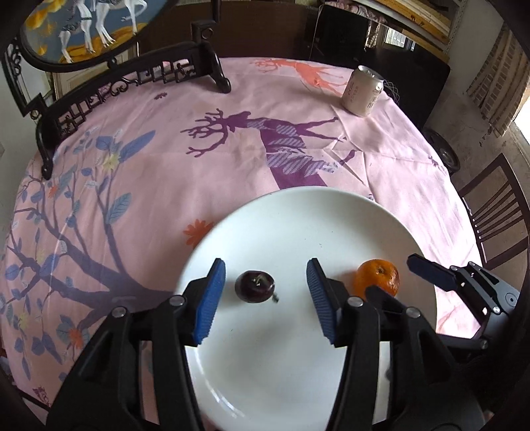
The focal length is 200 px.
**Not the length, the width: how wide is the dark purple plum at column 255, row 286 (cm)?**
3.1

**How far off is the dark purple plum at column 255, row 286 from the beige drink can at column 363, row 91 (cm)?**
35.2

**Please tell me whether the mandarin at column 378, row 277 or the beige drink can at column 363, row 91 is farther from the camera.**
beige drink can

